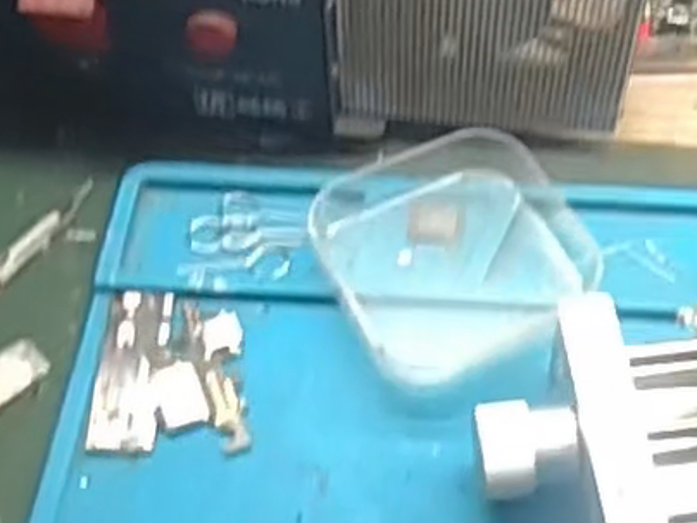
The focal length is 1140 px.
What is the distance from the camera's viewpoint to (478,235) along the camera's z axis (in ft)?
1.004

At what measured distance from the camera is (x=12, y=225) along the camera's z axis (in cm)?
32.1

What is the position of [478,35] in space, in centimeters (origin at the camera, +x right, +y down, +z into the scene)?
(3.5, -6.1, 30.5)

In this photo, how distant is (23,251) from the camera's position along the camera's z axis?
315mm

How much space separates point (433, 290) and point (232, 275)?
0.053 meters

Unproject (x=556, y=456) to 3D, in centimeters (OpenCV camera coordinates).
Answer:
(4.5, 4.3, 24.7)

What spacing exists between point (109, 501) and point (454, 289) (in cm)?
9.5

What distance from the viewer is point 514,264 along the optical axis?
29.9 cm

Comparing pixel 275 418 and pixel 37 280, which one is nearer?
pixel 275 418

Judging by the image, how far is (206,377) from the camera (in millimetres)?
286

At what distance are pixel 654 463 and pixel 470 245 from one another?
0.088m

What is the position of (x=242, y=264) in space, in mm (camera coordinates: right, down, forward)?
(-27, 1, 306)

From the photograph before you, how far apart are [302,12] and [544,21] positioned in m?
0.064

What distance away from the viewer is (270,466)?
274 millimetres

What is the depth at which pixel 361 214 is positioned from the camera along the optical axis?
30.9 cm

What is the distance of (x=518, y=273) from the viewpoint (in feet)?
0.973

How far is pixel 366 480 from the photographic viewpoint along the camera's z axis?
0.271 meters

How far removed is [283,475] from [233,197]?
0.274 ft

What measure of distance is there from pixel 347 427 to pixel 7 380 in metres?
0.084
